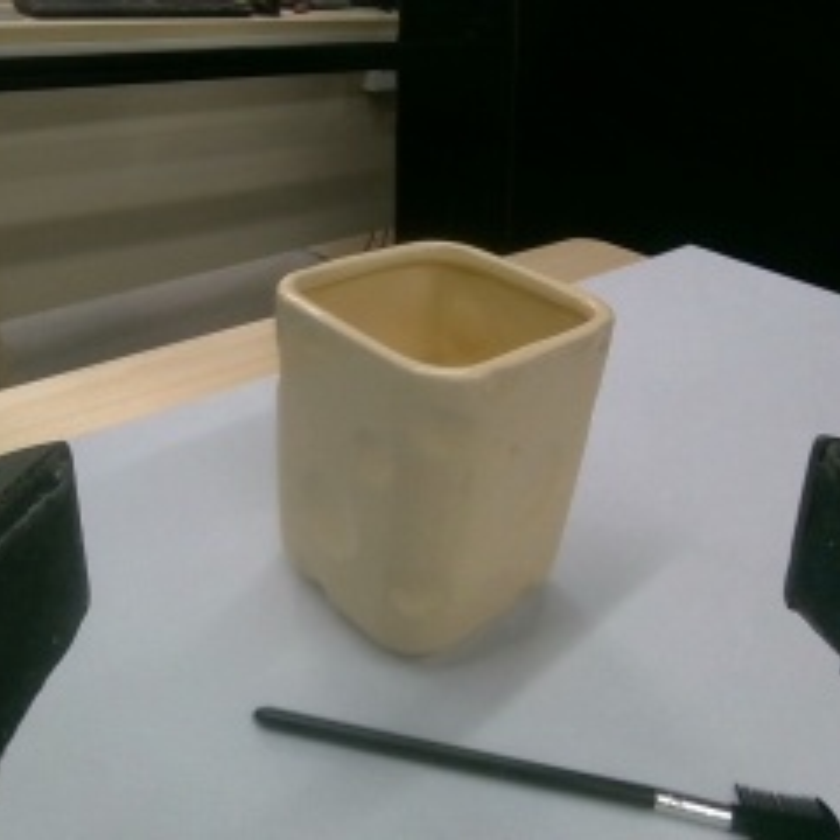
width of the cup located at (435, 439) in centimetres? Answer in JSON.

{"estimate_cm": 9.6}

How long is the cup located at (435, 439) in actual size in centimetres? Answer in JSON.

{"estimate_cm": 13.8}

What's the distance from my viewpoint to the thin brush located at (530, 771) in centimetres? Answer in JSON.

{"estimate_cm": 21.3}

